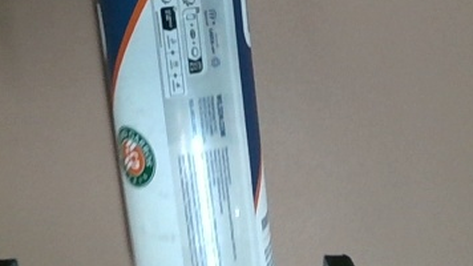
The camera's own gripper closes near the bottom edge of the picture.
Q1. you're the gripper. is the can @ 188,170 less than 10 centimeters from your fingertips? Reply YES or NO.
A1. YES

